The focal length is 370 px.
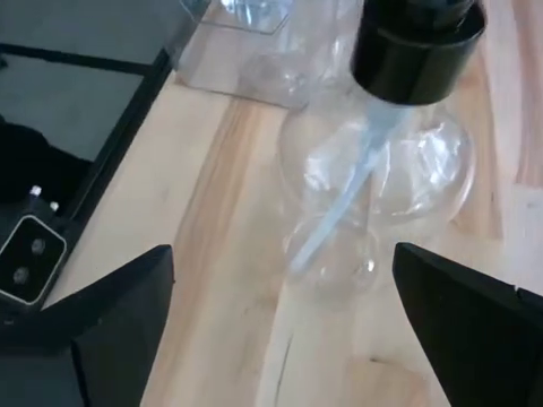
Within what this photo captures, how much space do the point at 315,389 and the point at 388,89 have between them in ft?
0.529

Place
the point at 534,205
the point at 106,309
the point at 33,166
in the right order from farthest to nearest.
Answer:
the point at 33,166
the point at 534,205
the point at 106,309

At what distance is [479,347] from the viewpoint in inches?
2.96

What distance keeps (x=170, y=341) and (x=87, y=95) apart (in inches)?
58.61

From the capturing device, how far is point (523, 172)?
26.6cm

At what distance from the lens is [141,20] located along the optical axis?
5.534 ft

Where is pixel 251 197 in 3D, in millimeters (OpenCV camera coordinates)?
(-14, -4, 257)

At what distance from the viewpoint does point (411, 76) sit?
0.318 feet

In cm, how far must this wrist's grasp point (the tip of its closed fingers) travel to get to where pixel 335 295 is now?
12.2

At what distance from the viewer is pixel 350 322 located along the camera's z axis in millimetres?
214

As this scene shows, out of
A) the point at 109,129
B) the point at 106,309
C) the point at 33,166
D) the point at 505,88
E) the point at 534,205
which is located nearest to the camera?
the point at 106,309

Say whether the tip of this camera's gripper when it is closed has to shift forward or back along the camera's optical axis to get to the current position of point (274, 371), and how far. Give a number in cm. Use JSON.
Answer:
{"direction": "forward", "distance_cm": 9.2}

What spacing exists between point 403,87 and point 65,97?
5.361ft

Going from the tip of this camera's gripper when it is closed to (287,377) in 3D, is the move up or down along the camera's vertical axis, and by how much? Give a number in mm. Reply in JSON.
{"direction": "down", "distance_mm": 76}

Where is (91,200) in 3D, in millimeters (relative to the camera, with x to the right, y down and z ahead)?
(-127, -2, 254)

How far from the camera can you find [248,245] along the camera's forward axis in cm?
23.9

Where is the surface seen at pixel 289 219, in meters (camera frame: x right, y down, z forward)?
(0.011, 0.011, 0.248)

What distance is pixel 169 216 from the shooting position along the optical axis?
250 mm

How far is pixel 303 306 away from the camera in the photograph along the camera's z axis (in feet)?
0.718

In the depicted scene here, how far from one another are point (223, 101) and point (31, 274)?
0.617 feet

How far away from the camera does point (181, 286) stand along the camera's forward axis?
0.225m

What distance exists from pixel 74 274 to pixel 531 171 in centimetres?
32.0

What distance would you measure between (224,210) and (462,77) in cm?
23.2

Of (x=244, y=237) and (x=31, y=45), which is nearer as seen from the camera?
(x=244, y=237)

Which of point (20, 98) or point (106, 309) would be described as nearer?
point (106, 309)

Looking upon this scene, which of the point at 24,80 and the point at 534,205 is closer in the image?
the point at 534,205

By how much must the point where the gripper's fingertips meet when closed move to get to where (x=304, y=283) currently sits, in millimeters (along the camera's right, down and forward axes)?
(13, 30, 117)
